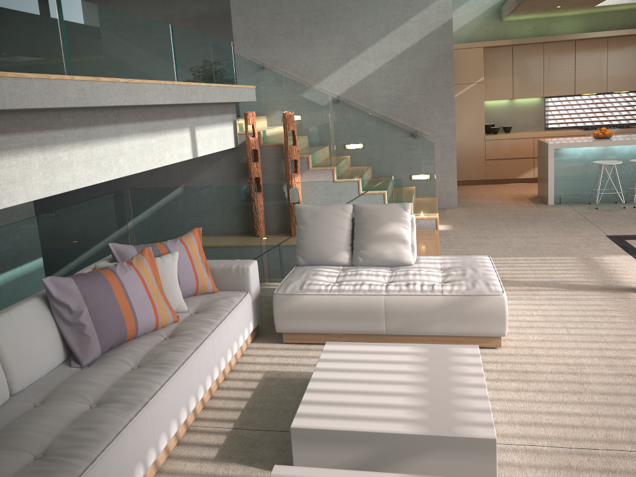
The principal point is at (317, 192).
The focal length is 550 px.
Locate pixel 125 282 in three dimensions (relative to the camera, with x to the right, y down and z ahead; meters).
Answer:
(-1.11, 0.52, 3.17)

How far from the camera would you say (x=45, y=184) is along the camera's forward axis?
11.9ft

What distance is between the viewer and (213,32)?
11283 mm

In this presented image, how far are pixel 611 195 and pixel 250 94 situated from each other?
530 centimetres

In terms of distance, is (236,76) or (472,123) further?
(472,123)

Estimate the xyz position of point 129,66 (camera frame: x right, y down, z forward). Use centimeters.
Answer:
(-156, -104, 454)

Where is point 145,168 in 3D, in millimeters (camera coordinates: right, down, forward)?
(-1544, -212, 4899)

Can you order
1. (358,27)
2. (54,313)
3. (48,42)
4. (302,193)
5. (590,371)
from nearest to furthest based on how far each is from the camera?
(54,313), (590,371), (48,42), (302,193), (358,27)

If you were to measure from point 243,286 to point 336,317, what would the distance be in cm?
71

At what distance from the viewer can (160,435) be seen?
258cm

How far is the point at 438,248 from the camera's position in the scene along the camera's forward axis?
6.16m

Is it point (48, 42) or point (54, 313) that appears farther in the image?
point (48, 42)

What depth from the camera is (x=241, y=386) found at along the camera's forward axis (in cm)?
339

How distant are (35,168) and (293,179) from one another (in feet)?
12.5

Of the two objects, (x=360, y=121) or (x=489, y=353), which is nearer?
(x=489, y=353)

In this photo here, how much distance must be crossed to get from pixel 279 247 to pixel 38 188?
7.55 feet

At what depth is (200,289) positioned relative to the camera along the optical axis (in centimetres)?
386

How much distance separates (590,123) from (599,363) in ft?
26.5

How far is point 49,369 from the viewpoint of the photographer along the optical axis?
287cm

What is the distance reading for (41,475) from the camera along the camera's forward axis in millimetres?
2029

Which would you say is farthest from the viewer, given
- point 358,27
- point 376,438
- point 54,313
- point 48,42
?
point 358,27

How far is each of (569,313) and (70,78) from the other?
12.7ft

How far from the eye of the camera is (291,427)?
8.19ft
